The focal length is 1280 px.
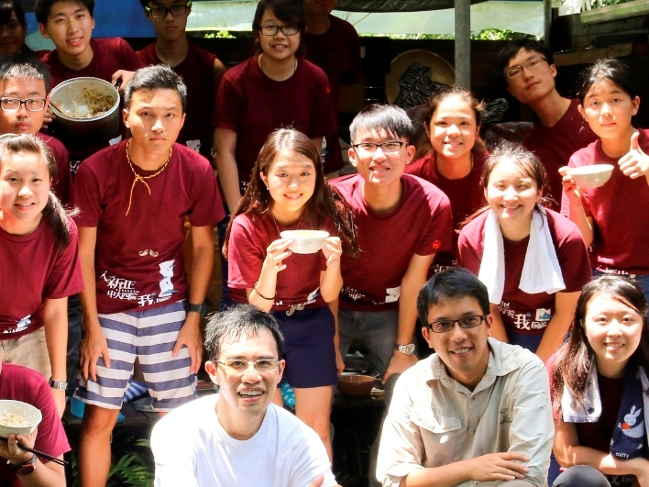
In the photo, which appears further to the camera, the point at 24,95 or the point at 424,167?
the point at 424,167

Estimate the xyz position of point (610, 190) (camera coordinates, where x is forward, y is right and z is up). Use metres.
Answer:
(5.45, 1.15, 0.21)

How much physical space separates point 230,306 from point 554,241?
1.36m

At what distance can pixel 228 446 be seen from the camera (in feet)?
12.6

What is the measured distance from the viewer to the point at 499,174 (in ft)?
15.9

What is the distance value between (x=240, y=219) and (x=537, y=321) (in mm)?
1194

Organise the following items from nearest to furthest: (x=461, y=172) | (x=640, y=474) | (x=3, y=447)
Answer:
(x=3, y=447) < (x=640, y=474) < (x=461, y=172)

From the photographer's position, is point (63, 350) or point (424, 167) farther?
point (424, 167)

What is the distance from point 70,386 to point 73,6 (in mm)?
1558

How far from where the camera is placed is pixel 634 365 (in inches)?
175

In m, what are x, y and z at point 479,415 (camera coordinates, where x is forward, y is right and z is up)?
(4.14, 0.49, -0.54)

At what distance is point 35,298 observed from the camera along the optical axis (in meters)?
4.50

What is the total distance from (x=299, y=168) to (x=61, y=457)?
1.56 m

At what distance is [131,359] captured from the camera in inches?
190

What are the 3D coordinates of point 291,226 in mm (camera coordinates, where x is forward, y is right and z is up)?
(4907, -126, 62)

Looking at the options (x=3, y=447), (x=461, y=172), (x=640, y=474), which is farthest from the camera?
(x=461, y=172)

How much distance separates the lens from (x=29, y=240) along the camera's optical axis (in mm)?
4428

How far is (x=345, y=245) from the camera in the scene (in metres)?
4.97

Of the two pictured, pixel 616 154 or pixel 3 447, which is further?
pixel 616 154

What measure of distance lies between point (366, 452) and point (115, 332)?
134 centimetres

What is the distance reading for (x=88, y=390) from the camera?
15.5 ft

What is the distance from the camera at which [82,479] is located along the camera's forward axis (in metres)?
4.74

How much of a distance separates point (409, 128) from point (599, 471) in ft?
4.96
